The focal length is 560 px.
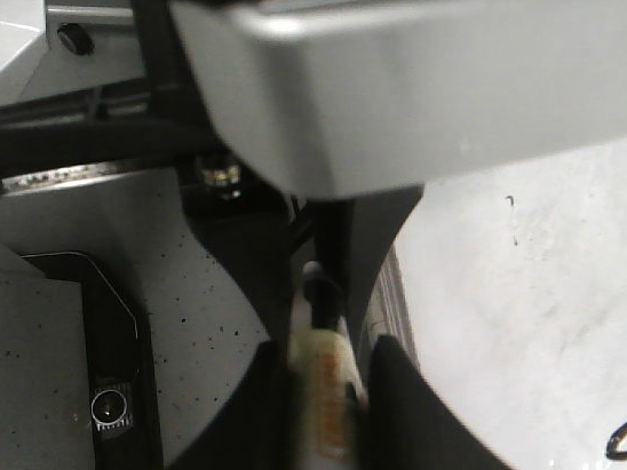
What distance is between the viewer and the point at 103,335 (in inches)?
37.01

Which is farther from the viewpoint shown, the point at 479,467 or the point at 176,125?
the point at 176,125

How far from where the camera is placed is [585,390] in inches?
8.66

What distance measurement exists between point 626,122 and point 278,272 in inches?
3.59

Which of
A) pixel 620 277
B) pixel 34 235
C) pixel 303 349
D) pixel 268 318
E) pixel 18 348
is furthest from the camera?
pixel 34 235

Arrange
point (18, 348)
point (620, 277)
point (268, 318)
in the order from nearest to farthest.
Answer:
point (268, 318) → point (620, 277) → point (18, 348)

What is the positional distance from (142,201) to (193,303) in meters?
0.24

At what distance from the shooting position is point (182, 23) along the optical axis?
0.07m

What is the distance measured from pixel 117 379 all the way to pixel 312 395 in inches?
35.91

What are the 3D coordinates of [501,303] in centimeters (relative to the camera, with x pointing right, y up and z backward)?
(8.1, -3.0, -24.1)

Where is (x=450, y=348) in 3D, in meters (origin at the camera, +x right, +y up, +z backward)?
(0.061, -0.051, -0.251)

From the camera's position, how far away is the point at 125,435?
2.921 ft

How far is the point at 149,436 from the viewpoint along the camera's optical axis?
975 mm

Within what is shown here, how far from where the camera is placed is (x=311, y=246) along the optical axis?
14.4cm

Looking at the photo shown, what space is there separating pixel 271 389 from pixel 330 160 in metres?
0.04

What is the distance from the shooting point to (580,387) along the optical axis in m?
0.22

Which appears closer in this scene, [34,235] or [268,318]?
[268,318]

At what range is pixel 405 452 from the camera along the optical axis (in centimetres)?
7.2

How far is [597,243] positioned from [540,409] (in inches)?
2.80

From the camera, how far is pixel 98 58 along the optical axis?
1204 mm

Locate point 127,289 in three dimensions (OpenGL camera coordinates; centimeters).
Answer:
(-37.4, -11.0, -113.7)

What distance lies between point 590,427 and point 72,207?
1124 millimetres
